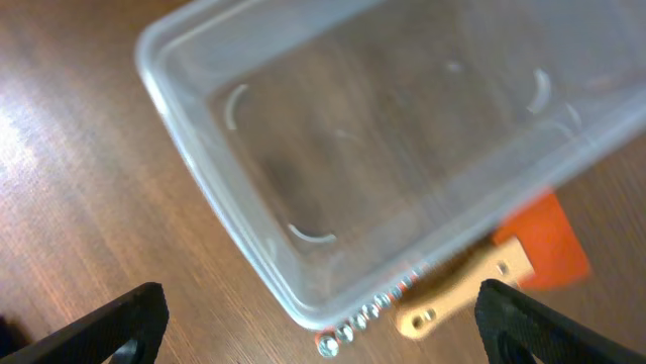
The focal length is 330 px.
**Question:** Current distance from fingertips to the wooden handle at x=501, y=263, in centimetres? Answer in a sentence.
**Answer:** The gap from the gripper tips to the wooden handle at x=501, y=263 is around 24.7 centimeters.

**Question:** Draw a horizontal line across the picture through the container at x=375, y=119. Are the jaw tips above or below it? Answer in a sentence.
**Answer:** In the picture, the jaw tips are below the container at x=375, y=119.

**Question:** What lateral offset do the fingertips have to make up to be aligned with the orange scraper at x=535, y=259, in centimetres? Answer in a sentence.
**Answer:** Lining my fingers up with the orange scraper at x=535, y=259 takes a sideways move of 18.9 centimeters to the right.

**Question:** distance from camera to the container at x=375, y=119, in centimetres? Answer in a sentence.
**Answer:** The range from the camera to the container at x=375, y=119 is 28.5 centimeters.

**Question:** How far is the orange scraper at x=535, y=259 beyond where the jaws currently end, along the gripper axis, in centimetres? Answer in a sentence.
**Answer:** The remaining forward travel before the fingers are even with the orange scraper at x=535, y=259 is 16.1 centimeters.

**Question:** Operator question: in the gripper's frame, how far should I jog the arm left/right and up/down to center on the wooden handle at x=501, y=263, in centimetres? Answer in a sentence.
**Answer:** The in-plane displacement from the gripper axis to the wooden handle at x=501, y=263 amounts to 15.5 centimeters to the right and 11.5 centimeters down.

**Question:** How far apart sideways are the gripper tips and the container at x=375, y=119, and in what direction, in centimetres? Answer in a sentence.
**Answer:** Seen from the wrist camera, the container at x=375, y=119 is offset from the fingertips by 4.5 centimeters to the right.

